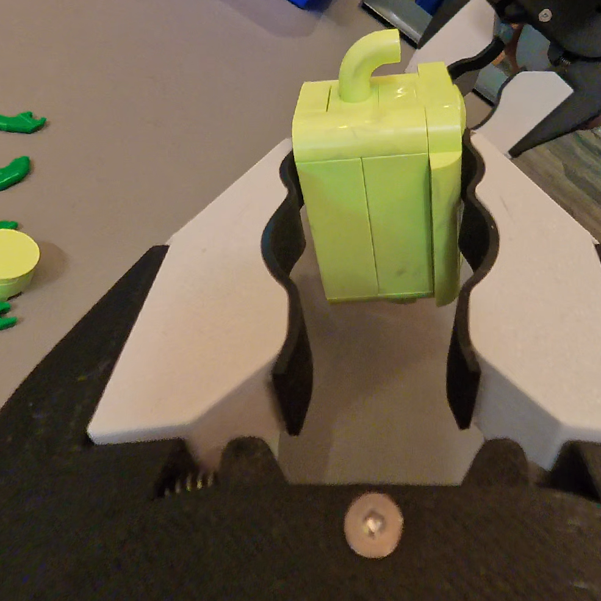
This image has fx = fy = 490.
| the spot at pixel [49, 593] or the spot at pixel [371, 450] farther away | the spot at pixel [371, 450] |
| range to the spot at pixel [166, 387] | 7.6 centimetres |
| distance from camera to the spot at pixel [329, 501] | 5.8 centimetres |
